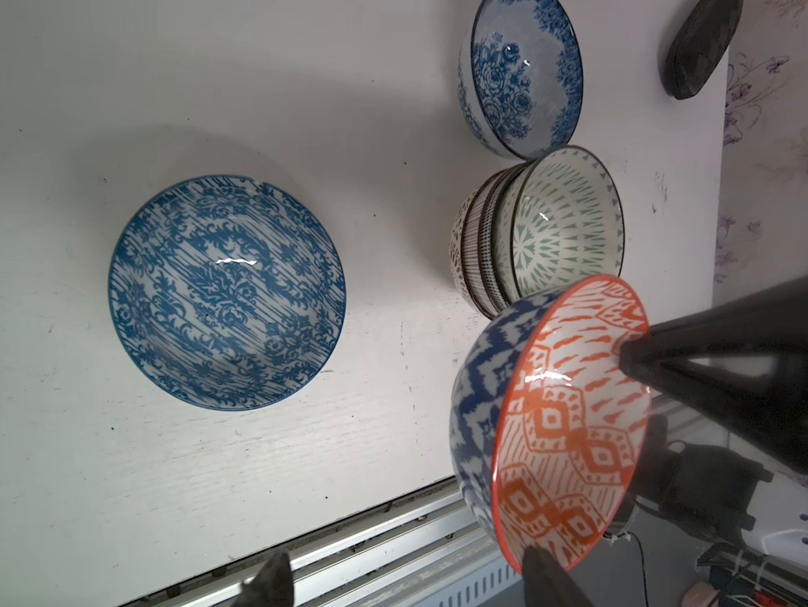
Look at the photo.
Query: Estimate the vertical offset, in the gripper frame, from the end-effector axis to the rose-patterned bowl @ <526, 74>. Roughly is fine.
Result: 0.13 m up
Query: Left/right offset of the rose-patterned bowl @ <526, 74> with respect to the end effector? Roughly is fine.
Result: 0.10 m right
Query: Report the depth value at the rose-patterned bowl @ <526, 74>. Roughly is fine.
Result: 0.34 m
